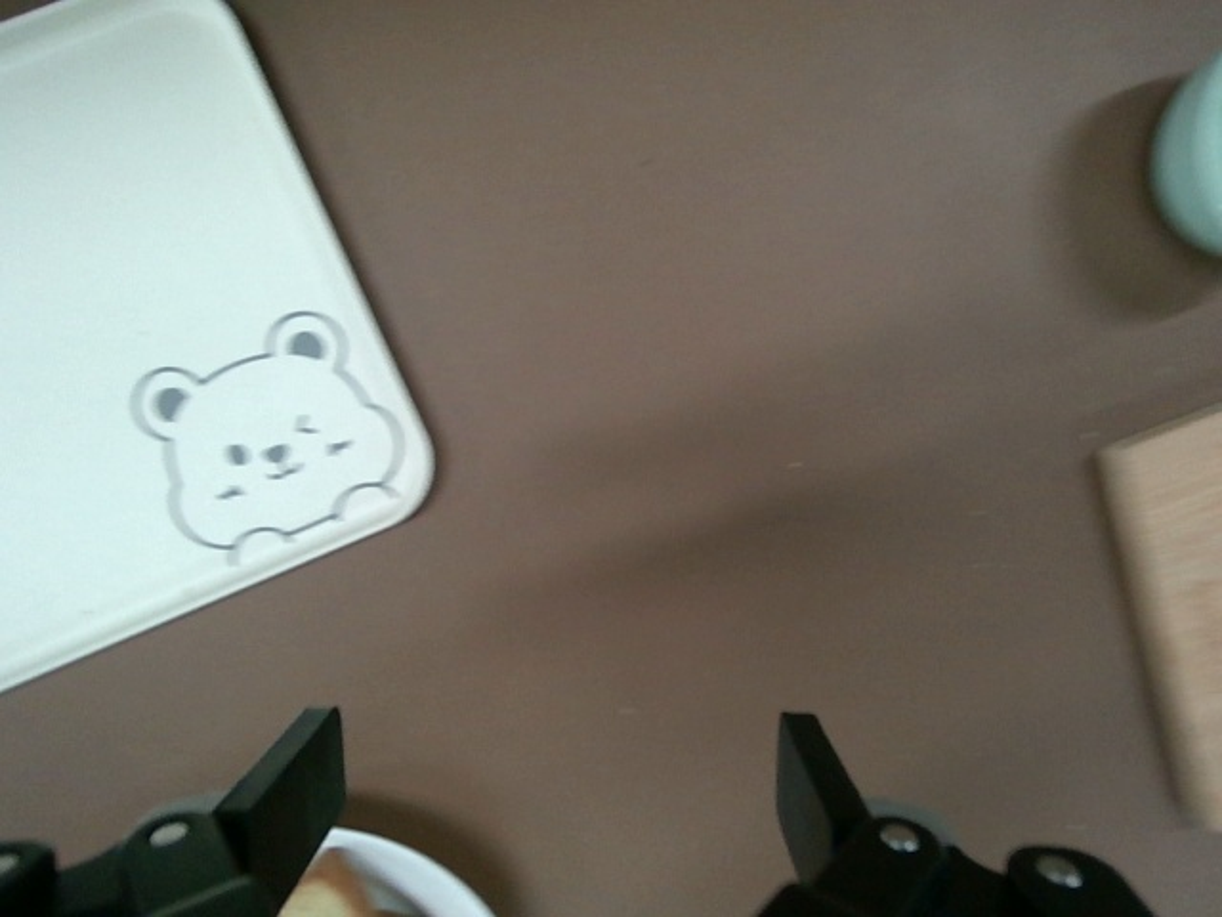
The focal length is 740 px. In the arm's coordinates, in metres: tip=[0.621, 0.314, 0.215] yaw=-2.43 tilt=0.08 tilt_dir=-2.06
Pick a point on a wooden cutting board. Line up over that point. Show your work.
Wooden cutting board: at (1165, 472)
Going straight down, the gripper lands at: (558, 541)
Gap right in the image ~ 0.326 m
Gap up in the image ~ 0.030 m
Image right, in the arm's axes = (cos(yaw), sin(yaw)) = (cos(-2.43), sin(-2.43)) = (-0.757, -0.653)
Image up, in the arm's axes = (-sin(yaw), cos(yaw)) = (0.653, -0.757)
Move = gap right * image right + gap up * image up = 0.326 * (-0.757, -0.653) + 0.030 * (0.653, -0.757) = (-0.227, -0.236) m
Target = tip + move = (0.621, 0.314) + (-0.227, -0.236) = (0.394, 0.078) m
Distance to move = sqrt((-0.227)**2 + (-0.236)**2) = 0.327 m
Lined up before the move (within 0.02 m)? 0.327 >= 0.02, so no
